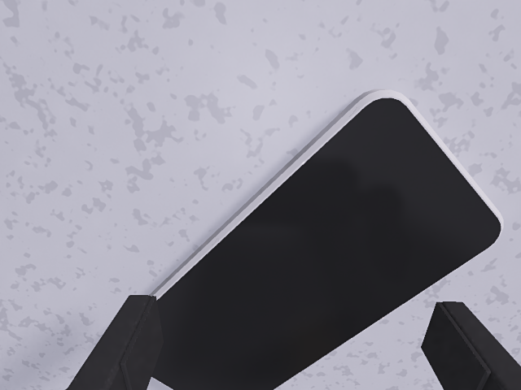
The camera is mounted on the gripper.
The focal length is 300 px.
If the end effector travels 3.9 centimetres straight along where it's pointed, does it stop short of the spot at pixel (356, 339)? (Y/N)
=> N
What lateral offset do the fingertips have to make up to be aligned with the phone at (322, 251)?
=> right: 1.1 centimetres
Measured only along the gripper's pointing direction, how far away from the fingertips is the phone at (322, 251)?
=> approximately 1.8 centimetres
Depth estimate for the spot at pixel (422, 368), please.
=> approximately 14.0 centimetres
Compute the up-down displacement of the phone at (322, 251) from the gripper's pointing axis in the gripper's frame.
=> up: 1.5 centimetres
